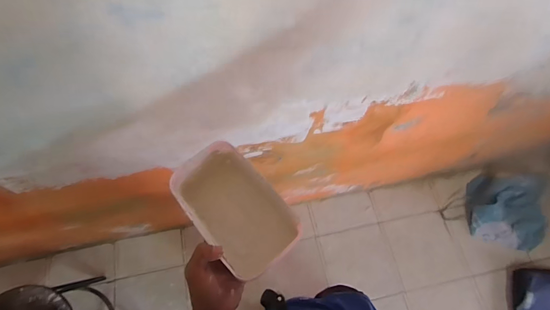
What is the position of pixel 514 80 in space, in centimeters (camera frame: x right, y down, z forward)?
(59.3, -18.5, 78.6)

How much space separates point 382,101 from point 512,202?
4.030 ft

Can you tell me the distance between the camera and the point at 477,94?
2.723 feet

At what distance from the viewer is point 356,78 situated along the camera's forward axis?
0.634m

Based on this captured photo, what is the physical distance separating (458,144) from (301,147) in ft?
2.499

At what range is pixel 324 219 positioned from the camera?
4.845ft

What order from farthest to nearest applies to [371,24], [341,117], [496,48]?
1. [341,117]
2. [496,48]
3. [371,24]

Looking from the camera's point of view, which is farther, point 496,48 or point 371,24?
point 496,48

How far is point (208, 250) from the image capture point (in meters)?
0.393

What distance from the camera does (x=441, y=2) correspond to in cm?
48.9

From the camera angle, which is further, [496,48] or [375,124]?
[375,124]

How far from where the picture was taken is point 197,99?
1.947ft

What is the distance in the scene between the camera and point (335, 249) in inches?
57.28

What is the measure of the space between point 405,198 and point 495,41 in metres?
1.011

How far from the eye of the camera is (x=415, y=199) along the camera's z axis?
4.970 feet

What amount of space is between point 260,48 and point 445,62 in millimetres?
412

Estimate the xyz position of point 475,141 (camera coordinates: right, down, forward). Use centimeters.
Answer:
(82.9, -5.4, 131.5)

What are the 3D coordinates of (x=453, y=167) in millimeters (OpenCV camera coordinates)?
(844, 57, 1498)

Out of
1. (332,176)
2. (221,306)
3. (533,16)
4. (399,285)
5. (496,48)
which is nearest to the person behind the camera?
(221,306)

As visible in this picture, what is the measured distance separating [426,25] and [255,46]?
0.951 feet

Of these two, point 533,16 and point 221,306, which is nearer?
point 221,306

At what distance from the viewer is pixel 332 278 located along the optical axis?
1418mm

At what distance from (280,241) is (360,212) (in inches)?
44.01
